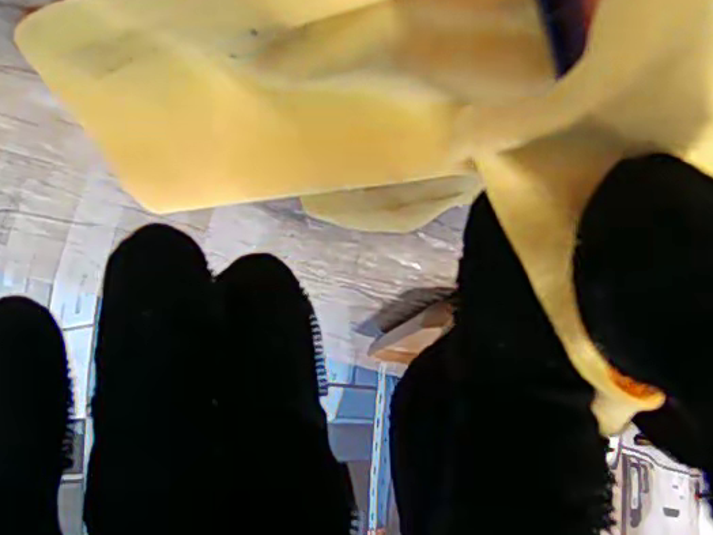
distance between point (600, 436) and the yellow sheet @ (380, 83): 6.8 cm.
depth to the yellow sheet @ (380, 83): 13.2 cm.
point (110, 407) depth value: 9.9 cm.
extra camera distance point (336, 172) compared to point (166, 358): 5.5 cm.
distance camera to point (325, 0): 11.1 cm.
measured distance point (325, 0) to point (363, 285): 22.4 cm.
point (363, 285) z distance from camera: 32.9 cm.
